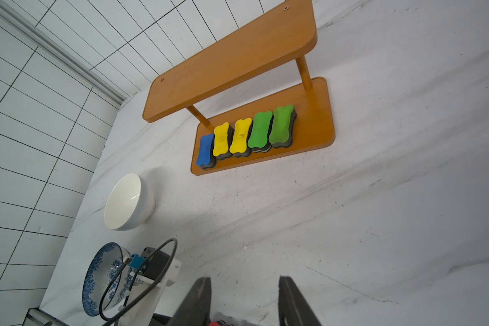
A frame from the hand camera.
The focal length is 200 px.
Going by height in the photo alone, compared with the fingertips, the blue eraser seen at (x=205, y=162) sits higher.
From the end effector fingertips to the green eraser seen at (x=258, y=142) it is 0.276 m.
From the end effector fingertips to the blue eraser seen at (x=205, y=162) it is 0.320 m.
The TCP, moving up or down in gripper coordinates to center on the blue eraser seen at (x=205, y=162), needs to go 0.067 m down.
